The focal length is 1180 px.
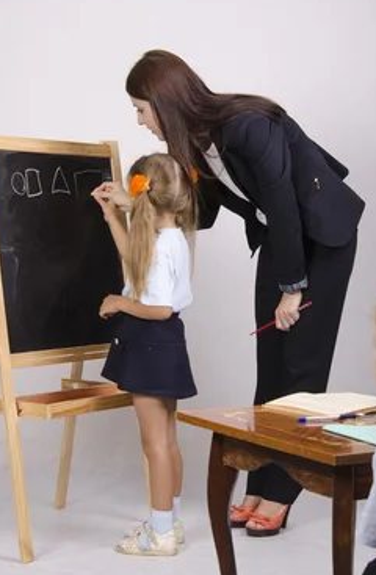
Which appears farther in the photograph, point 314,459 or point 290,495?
point 290,495

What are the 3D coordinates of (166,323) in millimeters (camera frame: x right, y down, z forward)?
(-64, 109, 3591)

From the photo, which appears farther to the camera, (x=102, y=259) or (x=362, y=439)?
(x=102, y=259)

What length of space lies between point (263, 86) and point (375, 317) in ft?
9.67

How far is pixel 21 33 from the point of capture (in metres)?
4.77

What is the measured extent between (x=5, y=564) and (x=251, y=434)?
1.47m

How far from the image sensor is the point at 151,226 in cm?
351

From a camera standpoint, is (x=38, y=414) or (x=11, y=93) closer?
(x=38, y=414)

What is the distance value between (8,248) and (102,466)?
1424mm

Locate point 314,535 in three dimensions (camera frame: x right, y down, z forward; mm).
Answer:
(407, 799, 3789)

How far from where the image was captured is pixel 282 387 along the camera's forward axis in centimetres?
377

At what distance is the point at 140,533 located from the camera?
3605 mm

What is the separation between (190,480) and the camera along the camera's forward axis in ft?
15.4

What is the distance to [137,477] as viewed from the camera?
4.66m

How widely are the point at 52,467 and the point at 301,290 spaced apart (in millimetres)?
1660

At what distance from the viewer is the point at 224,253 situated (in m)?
4.90

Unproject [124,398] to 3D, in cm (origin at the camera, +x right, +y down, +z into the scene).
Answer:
(-20, 36, 379)

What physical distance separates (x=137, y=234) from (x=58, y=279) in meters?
0.45

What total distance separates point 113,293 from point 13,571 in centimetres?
107

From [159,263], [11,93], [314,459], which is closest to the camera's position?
[314,459]

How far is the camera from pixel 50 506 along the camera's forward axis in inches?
165

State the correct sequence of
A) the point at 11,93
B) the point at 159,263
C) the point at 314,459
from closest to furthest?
the point at 314,459
the point at 159,263
the point at 11,93

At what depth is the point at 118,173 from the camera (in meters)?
4.02
